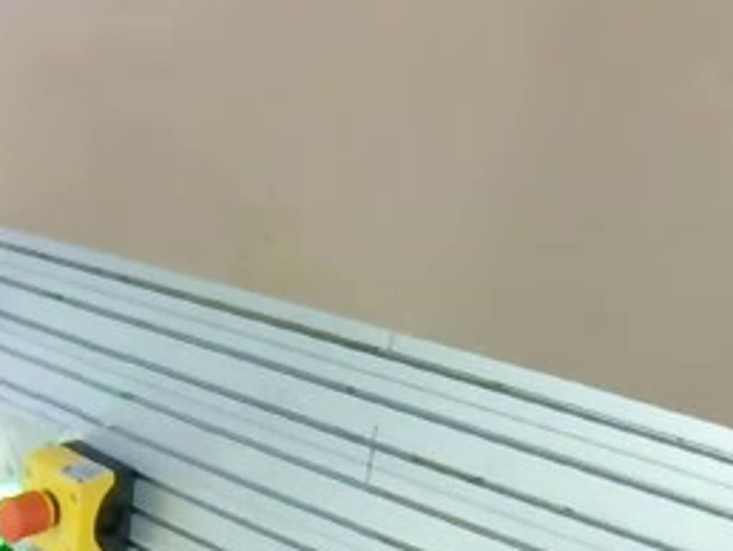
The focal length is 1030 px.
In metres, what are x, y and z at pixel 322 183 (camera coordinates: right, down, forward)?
(-0.021, -0.045, 0.500)

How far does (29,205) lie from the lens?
62.7cm

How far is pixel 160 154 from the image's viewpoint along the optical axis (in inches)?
22.06

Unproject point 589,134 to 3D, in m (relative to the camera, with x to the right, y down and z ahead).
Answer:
(0.092, -0.060, 0.421)

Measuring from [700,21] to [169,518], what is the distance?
0.559 metres

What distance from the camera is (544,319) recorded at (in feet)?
1.435

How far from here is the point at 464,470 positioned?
0.622 metres

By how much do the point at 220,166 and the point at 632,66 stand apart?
22.4cm

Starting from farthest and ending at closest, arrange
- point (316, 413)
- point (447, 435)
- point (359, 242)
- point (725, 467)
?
1. point (316, 413)
2. point (447, 435)
3. point (725, 467)
4. point (359, 242)

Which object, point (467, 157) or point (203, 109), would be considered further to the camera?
point (203, 109)

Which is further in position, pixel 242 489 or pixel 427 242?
pixel 242 489

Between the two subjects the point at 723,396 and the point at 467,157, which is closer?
the point at 723,396

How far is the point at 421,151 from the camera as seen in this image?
46.7cm

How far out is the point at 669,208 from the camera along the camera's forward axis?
403 millimetres

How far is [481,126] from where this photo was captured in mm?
450

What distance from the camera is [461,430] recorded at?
2.044ft

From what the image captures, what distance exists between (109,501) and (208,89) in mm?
378

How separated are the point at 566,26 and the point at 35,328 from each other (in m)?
0.585

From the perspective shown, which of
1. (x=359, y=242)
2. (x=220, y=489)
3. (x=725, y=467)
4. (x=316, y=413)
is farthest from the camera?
(x=220, y=489)

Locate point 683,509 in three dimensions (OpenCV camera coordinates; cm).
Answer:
(17.6, 12.7, 54.3)

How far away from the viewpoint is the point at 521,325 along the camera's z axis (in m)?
0.443

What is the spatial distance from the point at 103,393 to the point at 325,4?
1.417ft

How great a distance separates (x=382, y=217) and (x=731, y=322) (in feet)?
0.556
